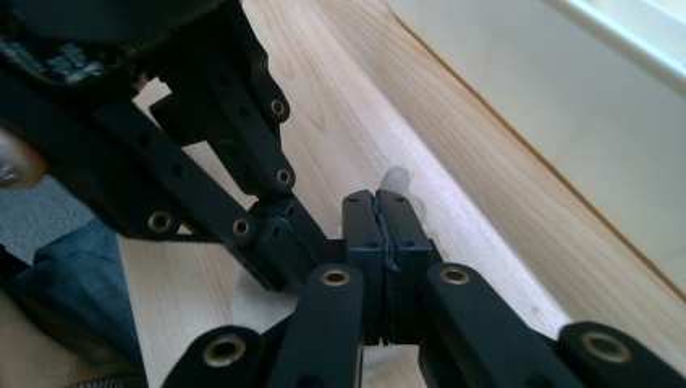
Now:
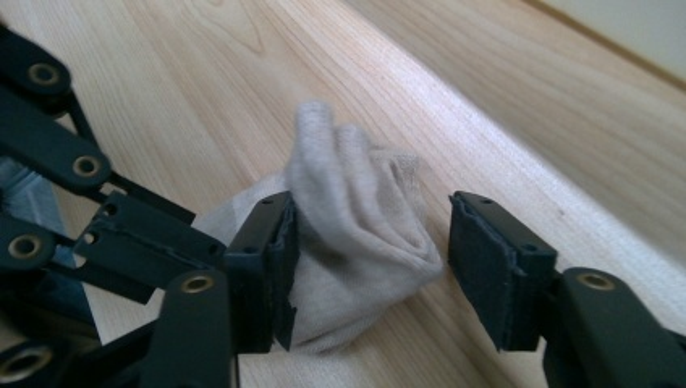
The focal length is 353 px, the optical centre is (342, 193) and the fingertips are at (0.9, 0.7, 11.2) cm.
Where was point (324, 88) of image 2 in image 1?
[371, 170]
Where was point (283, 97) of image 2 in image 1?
[338, 172]
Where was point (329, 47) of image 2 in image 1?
[373, 131]
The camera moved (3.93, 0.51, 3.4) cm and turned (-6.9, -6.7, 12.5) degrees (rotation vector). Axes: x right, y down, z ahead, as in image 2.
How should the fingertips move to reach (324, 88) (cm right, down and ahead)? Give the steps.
In image 1: (371, 170)
Lens distortion: small
Without the rotation = (371, 170) rotated by (6.9, 6.7, -12.5) degrees = (403, 116)
Parallax in x = 403 - 324 = 79 px
Pixels from centre = 403 - 342 = 61 px
Depth = (focal length × move right - pixels from centre × move ahead) / parallax = (353 × 3.93 - 61 × 3.4) / 79 = (1387.29 - 207.4) / 79 = 1179.89 / 79 = 14.9 cm
Right of the camera = (x - centre x) × depth / focal length = (324 - 342) × 14.9 / 353 = -0.8 cm
Down from the camera = (y - centre y) × depth / focal length = (88 - 193) × 14.9 / 353 = -4.4 cm
From the fingertips = (right, down, depth) - fingertips = (-0.8, -4.4, 14.9) - (0.9, 0.7, 11.2) = (-1.7, -5.1, 3.7) cm
Would the fingertips close on that exact spot? no
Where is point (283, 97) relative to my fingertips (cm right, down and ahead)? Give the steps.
In image 1: (338, 172)
Lens distortion: small
Without the rotation = (338, 172) rotated by (6.9, 6.7, -12.5) degrees = (370, 126)
Parallax in x = 370 - 283 = 87 px
Pixels from centre = 370 - 342 = 28 px
Depth = (focal length × move right - pixels from centre × move ahead) / parallax = (353 × 3.93 - 28 × 3.4) / 87 = (1387.29 - 95.2) / 87 = 1292.09 / 87 = 14.9 cm
Right of the camera = (x - centre x) × depth / focal length = (283 - 342) × 14.9 / 353 = -2.5 cm
Down from the camera = (y - centre y) × depth / focal length = (97 - 193) × 14.9 / 353 = -4.1 cm
From the fingertips = (right, down, depth) - fingertips = (-2.5, -4.1, 14.9) - (0.9, 0.7, 11.2) = (-3.4, -4.8, 3.7) cm
Would the fingertips close on that exact spot? no
